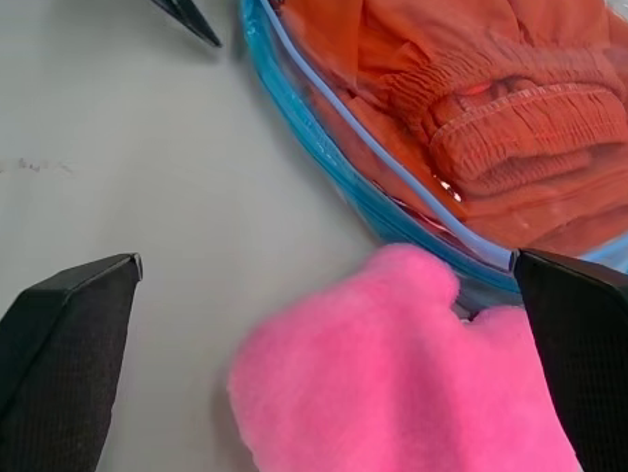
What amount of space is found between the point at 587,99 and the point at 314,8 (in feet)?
0.440

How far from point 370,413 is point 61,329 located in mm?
99

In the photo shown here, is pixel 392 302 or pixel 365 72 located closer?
pixel 392 302

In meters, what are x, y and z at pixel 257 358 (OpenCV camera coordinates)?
(-0.017, 0.037, 0.163)

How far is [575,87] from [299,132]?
0.128 meters

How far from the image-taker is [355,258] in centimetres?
22.7

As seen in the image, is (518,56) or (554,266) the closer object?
(554,266)

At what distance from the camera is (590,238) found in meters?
0.221

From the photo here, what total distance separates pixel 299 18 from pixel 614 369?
0.232 m

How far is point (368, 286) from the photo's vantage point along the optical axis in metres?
0.174

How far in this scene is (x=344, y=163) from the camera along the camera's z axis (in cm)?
22.3

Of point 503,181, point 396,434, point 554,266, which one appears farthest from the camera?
point 503,181

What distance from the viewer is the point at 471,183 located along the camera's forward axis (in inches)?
8.70

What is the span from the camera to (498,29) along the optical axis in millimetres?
259

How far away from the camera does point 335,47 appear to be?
25.2 centimetres

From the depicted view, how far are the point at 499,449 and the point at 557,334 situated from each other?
0.228 ft

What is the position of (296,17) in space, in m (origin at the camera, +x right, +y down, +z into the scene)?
(-0.008, -0.107, 0.262)

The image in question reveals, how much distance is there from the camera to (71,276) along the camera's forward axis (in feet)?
0.271

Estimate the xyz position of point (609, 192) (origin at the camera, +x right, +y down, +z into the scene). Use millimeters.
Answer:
(124, -18, 227)

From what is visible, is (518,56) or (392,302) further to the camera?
(518,56)

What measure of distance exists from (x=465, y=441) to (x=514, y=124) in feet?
0.467

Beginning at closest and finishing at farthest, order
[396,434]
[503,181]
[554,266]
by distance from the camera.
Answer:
[554,266]
[396,434]
[503,181]

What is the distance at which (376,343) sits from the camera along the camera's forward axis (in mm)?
159
